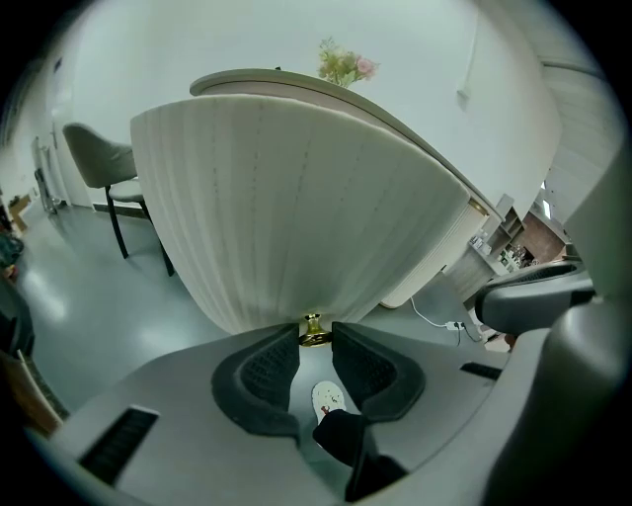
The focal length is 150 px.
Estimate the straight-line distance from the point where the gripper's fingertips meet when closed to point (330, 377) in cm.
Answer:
65.9

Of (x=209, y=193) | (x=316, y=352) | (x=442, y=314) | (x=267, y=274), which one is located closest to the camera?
(x=209, y=193)

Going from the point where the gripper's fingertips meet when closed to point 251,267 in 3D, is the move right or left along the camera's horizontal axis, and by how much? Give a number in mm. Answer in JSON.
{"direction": "left", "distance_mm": 44}

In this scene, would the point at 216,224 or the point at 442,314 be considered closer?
the point at 216,224

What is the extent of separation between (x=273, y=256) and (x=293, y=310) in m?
0.04

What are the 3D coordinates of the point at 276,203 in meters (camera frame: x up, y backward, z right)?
(0.022, -0.066, -0.018)

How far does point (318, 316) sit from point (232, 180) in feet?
0.33

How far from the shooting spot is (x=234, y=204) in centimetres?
6.5

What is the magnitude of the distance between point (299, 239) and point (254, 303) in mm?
57

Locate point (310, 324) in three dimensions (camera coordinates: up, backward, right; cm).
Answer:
(-5.3, -9.9, -0.3)

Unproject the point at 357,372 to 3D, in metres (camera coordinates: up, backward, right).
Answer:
(-0.069, -0.069, 0.024)

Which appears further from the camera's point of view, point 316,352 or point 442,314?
point 442,314

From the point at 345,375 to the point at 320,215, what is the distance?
0.10 meters

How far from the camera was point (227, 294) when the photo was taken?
95 mm

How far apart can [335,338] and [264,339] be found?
1.99 inches

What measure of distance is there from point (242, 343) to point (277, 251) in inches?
2.00

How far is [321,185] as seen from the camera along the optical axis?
63mm

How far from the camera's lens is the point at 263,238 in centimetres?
7.4

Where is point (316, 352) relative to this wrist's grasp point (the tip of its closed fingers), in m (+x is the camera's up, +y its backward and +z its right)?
(-0.416, -0.497, 0.001)

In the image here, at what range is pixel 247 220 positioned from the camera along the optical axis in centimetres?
6.9

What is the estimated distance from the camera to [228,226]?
0.232 ft

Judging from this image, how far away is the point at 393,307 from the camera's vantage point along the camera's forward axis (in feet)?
2.87

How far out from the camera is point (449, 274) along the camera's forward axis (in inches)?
55.91

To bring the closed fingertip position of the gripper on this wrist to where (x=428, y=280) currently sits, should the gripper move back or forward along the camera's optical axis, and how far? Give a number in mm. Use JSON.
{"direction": "forward", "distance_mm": 588}

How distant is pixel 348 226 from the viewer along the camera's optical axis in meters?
0.08

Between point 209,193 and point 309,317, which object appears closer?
point 209,193

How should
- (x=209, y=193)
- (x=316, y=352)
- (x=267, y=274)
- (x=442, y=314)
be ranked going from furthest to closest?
(x=442, y=314), (x=316, y=352), (x=267, y=274), (x=209, y=193)
